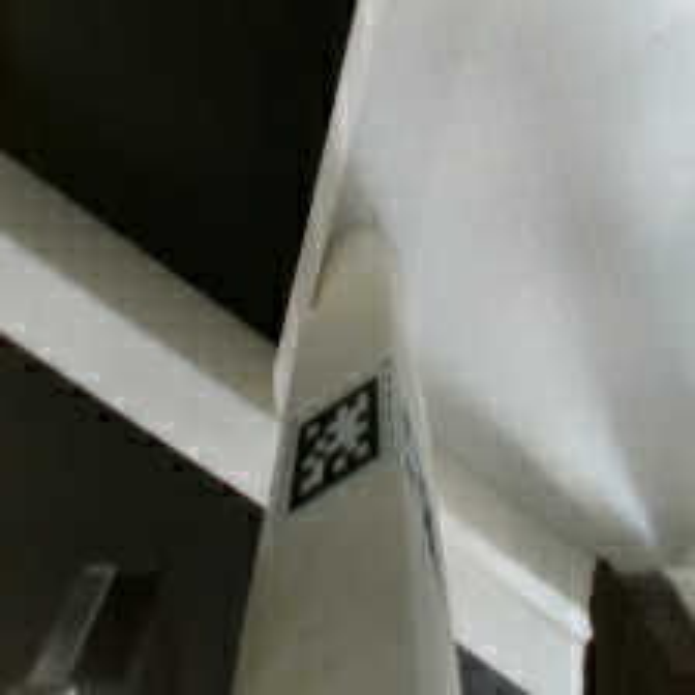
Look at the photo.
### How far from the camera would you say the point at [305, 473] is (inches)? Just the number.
4.0

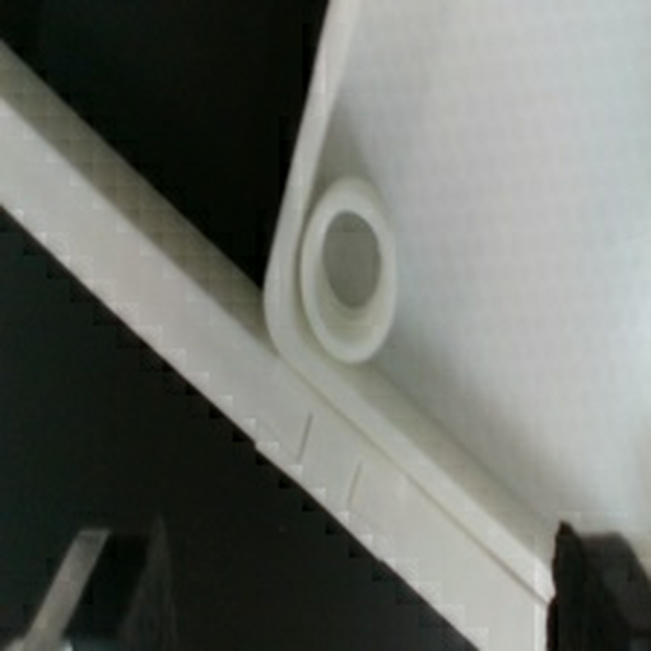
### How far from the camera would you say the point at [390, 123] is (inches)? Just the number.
6.8

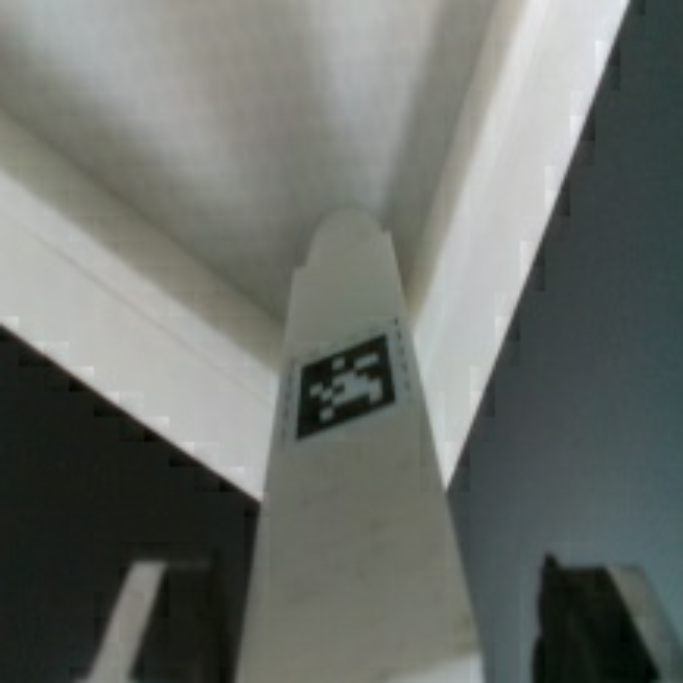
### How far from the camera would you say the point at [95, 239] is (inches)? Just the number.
6.0

